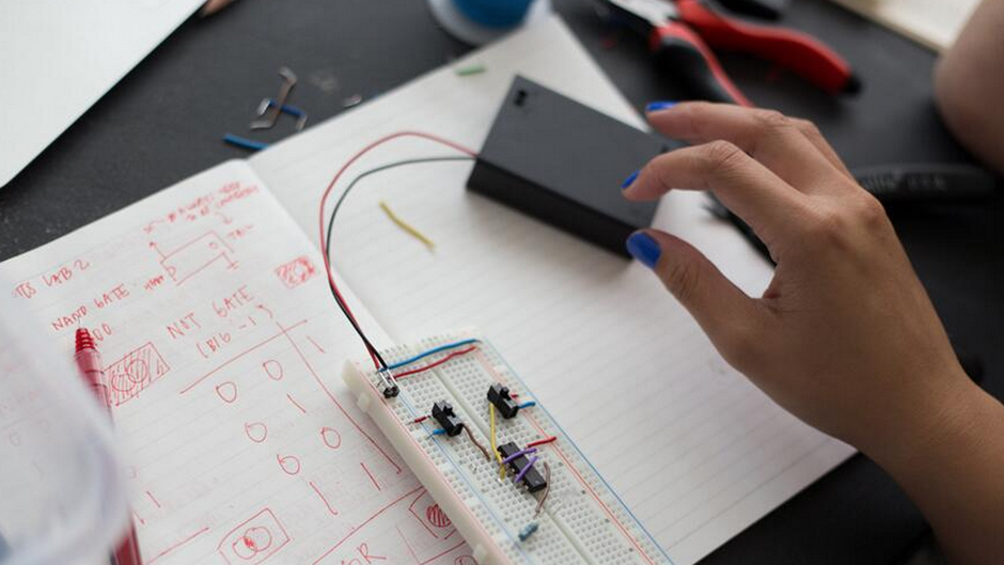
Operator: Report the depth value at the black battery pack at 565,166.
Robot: Approximately 42.2 cm.
